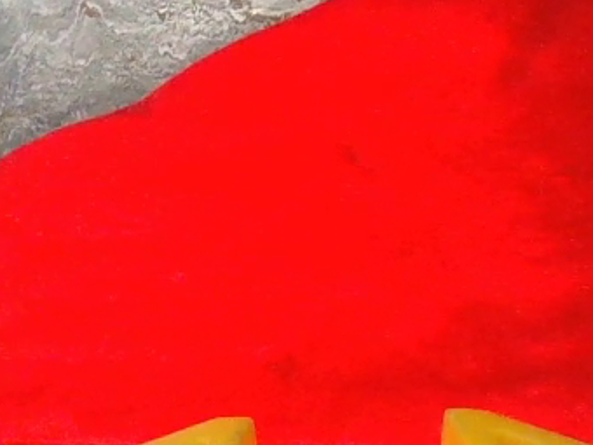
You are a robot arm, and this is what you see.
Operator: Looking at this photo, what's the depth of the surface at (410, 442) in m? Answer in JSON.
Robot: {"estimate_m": 0.16}
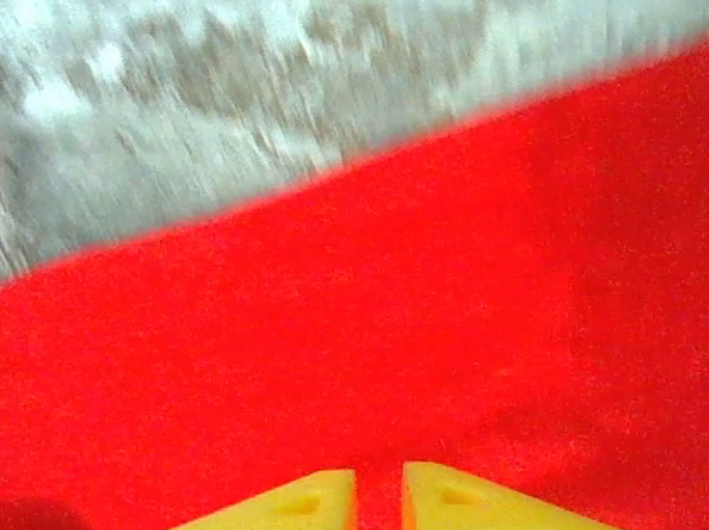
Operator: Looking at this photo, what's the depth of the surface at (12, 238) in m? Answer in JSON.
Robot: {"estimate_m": 0.25}
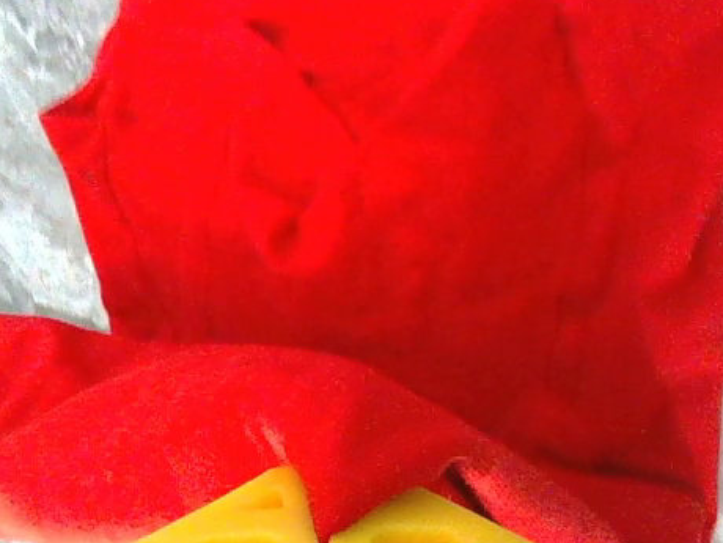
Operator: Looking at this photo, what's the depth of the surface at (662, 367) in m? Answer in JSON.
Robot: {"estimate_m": 0.17}
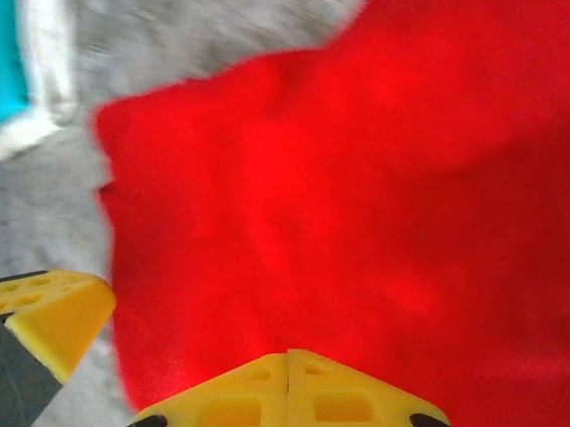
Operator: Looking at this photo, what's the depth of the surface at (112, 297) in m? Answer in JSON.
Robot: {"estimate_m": 0.18}
